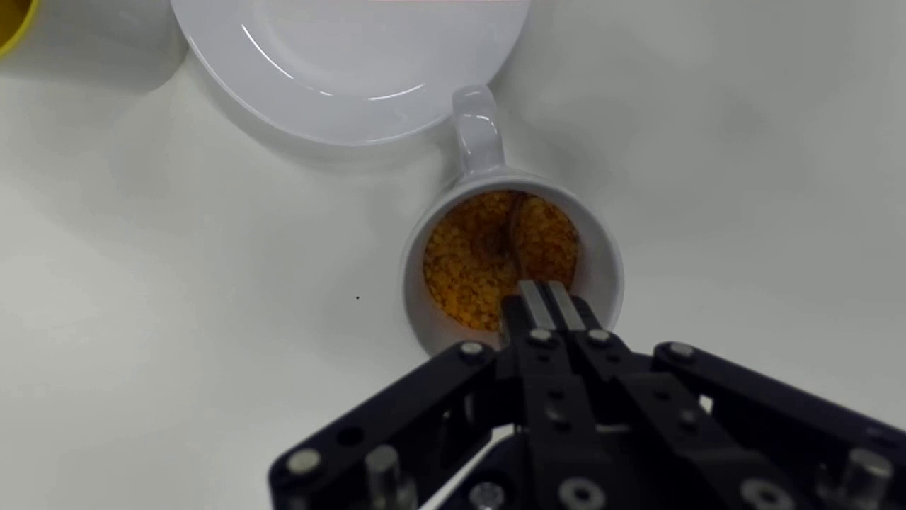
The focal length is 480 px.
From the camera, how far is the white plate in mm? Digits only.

269

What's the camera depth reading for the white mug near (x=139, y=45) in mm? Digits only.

245

